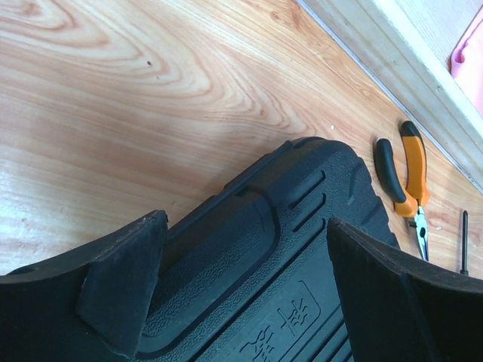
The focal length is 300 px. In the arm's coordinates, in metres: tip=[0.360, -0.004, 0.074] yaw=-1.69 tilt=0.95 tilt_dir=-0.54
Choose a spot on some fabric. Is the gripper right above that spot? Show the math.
Fabric: at (466, 56)
Going straight down, the gripper lands at: (244, 220)
Gap right in the picture ≈ 0.318 m
Gap up in the picture ≈ 0.165 m
Picture right, in the arm's axes = (cos(yaw), sin(yaw)) = (cos(-1.69), sin(-1.69)) = (-0.119, -0.993)
Picture up, in the arm's axes = (-sin(yaw), cos(yaw)) = (0.993, -0.119)
Move = gap right × picture right + gap up × picture up = 0.318 × (-0.119, -0.993) + 0.165 × (0.993, -0.119) = (0.126, -0.335) m
New position = tip + move = (0.360, -0.004) + (0.126, -0.335) = (0.486, -0.339) m
Distance to move = √(0.126² + (-0.335)²) = 0.358 m
Lined up (within 0.02 m)? 0.358 ≥ 0.02, so no
